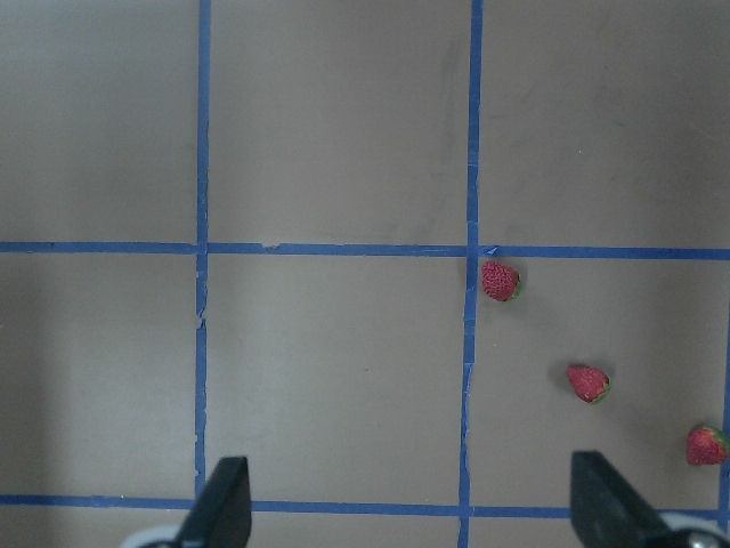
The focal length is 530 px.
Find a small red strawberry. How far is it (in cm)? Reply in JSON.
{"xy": [591, 383], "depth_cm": 45.5}
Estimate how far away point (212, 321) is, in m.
0.483
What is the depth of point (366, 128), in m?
0.474
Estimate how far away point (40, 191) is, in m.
0.481
